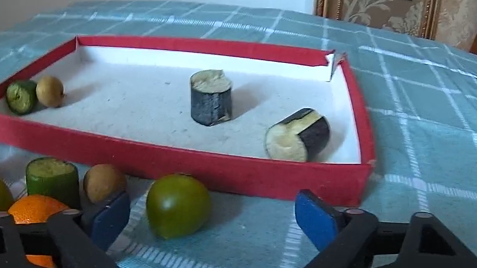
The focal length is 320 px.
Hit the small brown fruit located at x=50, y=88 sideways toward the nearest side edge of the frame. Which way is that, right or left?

Left

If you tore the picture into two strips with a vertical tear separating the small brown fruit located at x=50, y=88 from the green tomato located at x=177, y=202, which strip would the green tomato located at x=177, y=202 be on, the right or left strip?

Right

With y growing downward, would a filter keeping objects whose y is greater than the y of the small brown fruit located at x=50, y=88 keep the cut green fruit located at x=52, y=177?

Yes

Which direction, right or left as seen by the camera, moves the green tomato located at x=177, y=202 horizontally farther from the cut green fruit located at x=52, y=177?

Right

